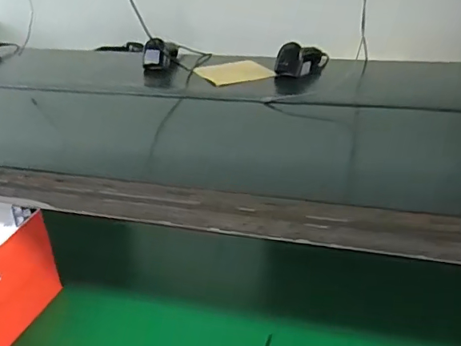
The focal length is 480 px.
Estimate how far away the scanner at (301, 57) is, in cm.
136.0
